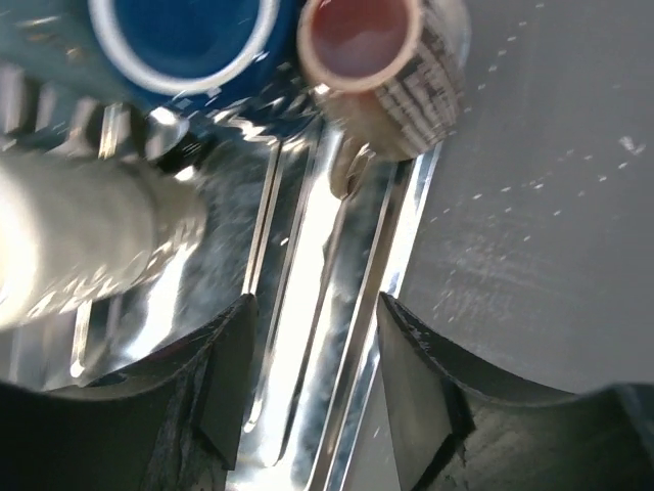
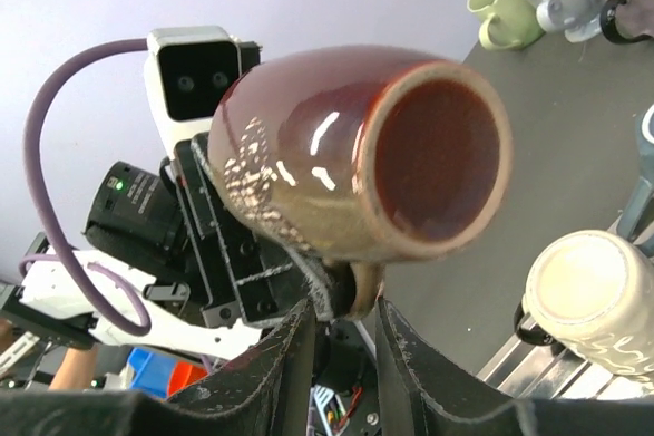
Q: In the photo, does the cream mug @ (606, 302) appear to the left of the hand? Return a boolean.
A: false
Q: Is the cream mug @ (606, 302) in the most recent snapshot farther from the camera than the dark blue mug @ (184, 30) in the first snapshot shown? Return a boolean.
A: true
